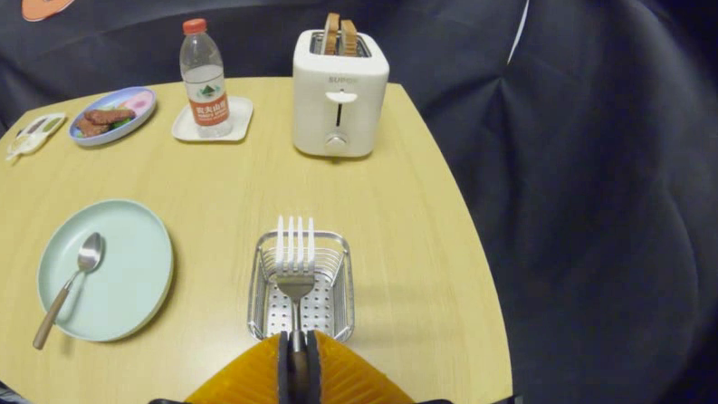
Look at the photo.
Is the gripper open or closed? The gripper is closed around the handle of a fork.
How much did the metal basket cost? Can't tell from the photo
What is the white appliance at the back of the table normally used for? Toasting bread
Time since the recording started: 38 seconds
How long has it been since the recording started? It has been 38 seconds since the recording started.
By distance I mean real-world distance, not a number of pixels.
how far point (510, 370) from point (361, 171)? approximately 37.5cm
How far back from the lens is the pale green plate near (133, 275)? approximately 24.8cm
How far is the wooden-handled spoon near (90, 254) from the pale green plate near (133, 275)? approximately 7.9cm
